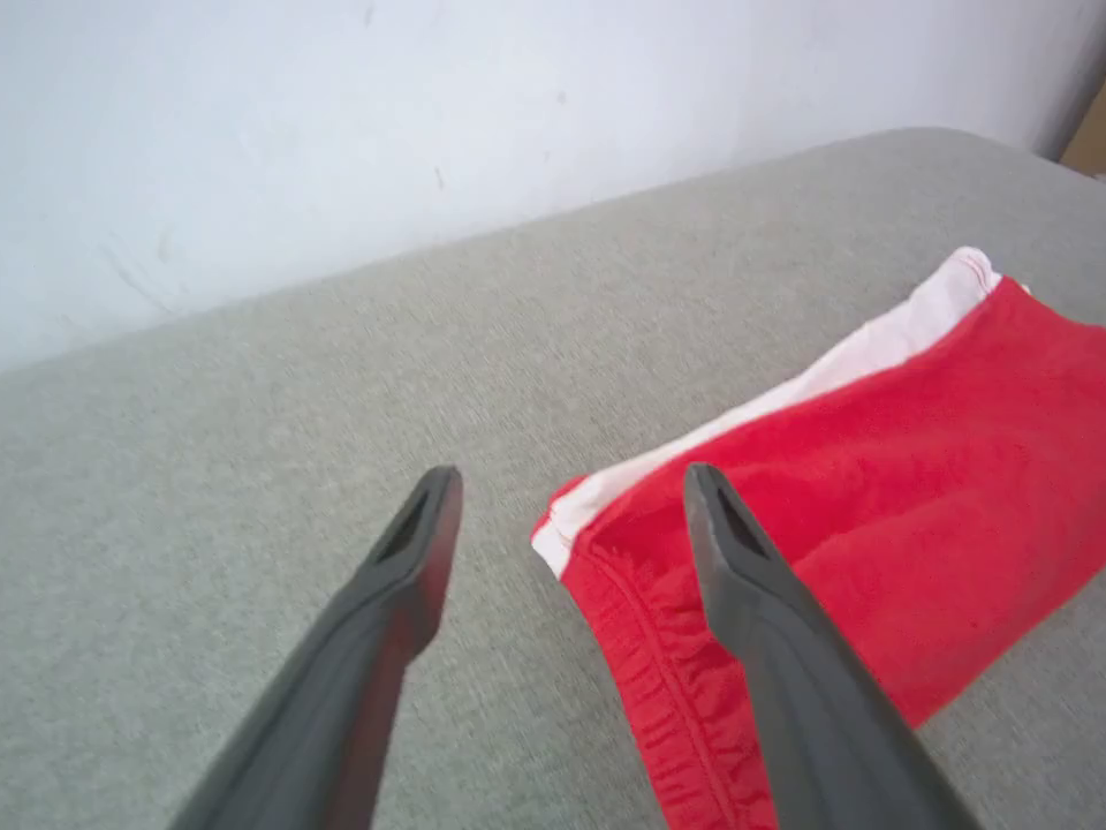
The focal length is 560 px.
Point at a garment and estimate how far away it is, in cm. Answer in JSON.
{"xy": [953, 468], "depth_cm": 24.6}
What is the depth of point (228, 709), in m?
0.20
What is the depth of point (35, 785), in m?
0.18
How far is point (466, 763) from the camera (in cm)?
18.5
